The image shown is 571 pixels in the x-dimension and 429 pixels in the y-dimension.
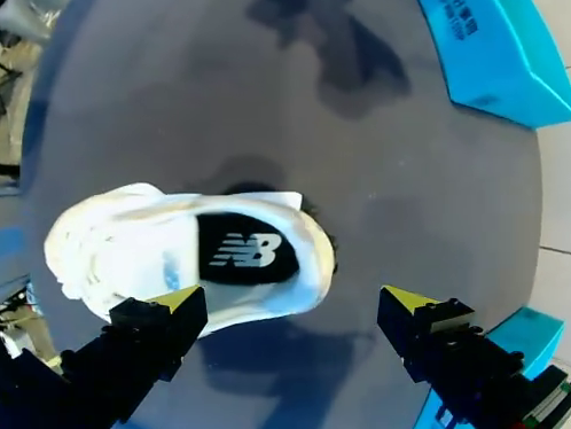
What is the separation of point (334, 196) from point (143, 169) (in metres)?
0.20

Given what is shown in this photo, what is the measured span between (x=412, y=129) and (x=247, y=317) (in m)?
0.26

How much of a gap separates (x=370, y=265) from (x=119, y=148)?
30.7 cm

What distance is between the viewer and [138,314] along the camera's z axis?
7.0 centimetres

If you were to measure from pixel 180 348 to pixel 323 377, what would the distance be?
25.9 cm

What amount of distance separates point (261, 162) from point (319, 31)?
17.7 cm

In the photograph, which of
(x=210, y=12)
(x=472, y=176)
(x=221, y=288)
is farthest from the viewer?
(x=472, y=176)

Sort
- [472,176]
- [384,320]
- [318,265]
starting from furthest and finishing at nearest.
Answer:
1. [472,176]
2. [318,265]
3. [384,320]

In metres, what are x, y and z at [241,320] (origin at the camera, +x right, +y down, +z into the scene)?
(-0.030, 0.072, 0.150)

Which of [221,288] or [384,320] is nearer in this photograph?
[384,320]

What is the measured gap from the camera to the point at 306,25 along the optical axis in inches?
8.77

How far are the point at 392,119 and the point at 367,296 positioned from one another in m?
0.21

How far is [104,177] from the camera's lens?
21.1 cm

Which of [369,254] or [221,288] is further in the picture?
[369,254]

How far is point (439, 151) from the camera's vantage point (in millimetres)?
255

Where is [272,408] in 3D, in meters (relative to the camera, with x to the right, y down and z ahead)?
(-0.021, 0.275, 0.259)

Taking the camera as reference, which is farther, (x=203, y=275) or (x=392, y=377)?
(x=392, y=377)

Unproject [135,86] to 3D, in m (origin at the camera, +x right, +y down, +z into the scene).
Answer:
(-0.172, -0.141, 0.206)

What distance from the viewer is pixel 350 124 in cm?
23.9

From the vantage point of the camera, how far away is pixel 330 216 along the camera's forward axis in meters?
0.24

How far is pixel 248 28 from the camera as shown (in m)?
0.22

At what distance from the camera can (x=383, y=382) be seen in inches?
10.88

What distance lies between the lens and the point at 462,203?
26.6 centimetres
